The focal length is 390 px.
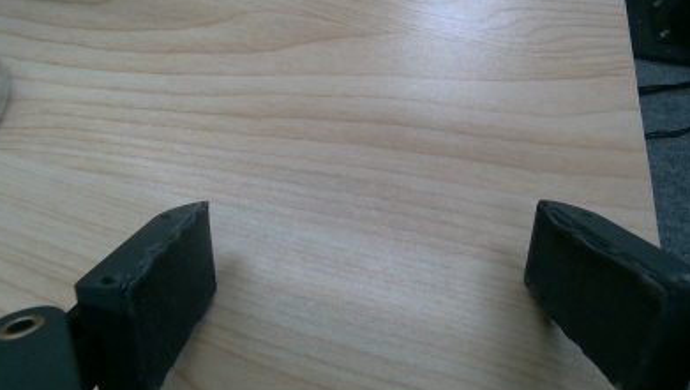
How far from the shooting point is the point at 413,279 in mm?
102

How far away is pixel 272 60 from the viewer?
0.142m

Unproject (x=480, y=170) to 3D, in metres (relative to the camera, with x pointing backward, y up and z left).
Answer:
(-0.119, 0.008, -0.042)

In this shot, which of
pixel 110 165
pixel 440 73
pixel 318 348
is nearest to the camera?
pixel 318 348

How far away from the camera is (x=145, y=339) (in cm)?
6.1

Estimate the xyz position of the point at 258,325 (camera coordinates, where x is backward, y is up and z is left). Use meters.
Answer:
(-0.096, -0.033, 0.022)

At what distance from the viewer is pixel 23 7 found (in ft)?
0.509

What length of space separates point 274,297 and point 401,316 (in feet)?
0.109

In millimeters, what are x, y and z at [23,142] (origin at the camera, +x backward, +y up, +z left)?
(-123, 17, 105)

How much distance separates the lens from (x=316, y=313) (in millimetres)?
98

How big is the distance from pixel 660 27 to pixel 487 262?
55.04 inches

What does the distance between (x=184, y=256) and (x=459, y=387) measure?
0.226ft

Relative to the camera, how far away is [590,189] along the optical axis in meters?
0.116

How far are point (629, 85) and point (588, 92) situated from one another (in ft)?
0.052

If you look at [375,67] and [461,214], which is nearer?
[461,214]

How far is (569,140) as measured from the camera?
0.125m

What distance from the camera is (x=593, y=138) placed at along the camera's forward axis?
0.412ft

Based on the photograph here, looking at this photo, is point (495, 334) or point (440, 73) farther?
point (440, 73)

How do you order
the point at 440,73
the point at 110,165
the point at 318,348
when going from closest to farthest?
the point at 318,348, the point at 110,165, the point at 440,73

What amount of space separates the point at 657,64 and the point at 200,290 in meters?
1.422

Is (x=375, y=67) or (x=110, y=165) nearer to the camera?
(x=110, y=165)

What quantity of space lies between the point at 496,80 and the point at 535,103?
1.6 centimetres

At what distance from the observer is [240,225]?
11.0cm
